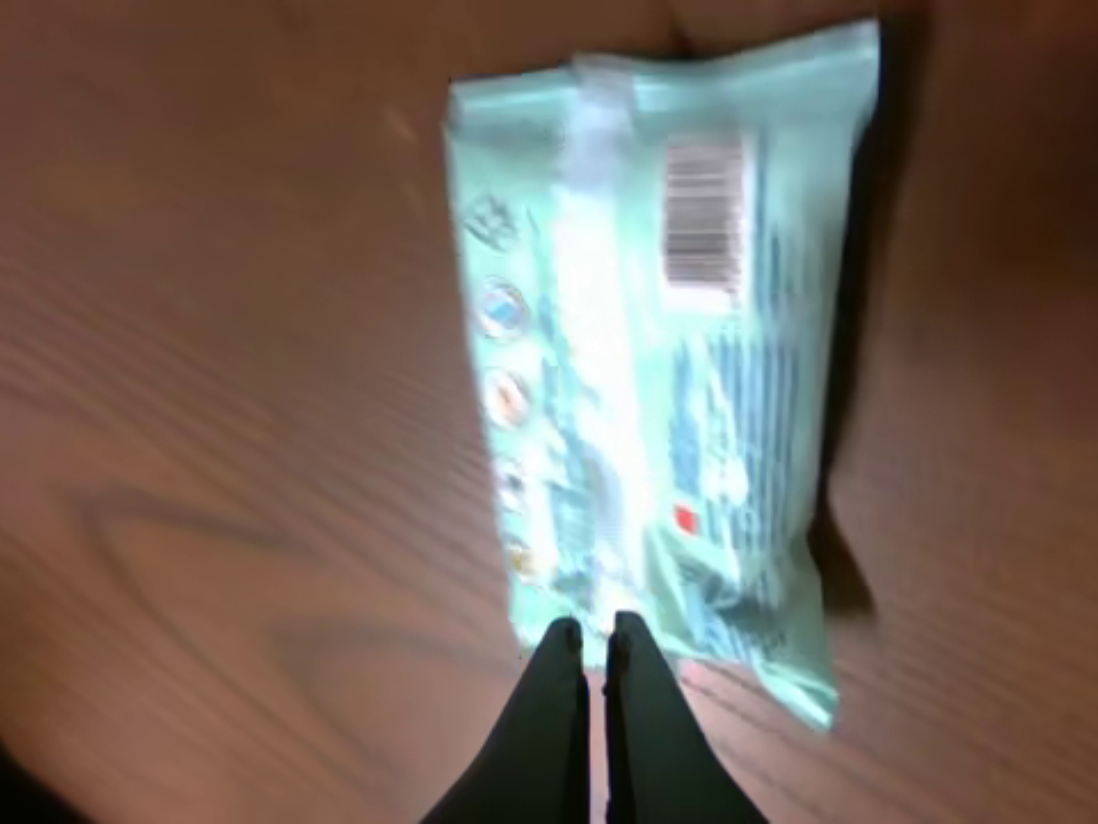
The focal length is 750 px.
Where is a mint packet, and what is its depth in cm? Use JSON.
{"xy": [650, 344], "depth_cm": 13.9}
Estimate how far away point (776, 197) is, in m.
0.123
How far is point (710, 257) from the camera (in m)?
0.128
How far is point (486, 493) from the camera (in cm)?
19.4
